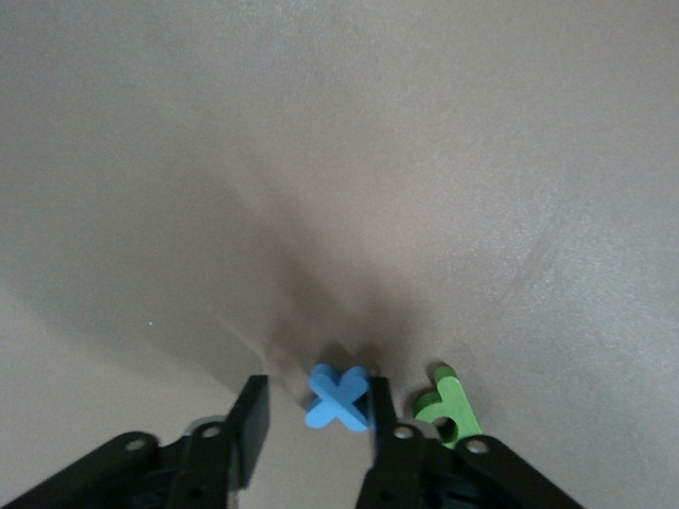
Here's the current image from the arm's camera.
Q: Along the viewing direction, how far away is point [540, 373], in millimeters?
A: Roughly 153 mm.
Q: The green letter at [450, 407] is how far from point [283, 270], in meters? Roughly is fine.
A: Best guess: 0.08 m.
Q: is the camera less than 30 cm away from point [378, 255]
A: Yep
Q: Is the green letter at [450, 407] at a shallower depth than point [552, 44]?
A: Nope
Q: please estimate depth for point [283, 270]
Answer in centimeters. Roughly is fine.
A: Estimated at 15 cm.
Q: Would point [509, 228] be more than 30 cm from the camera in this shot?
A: Nope
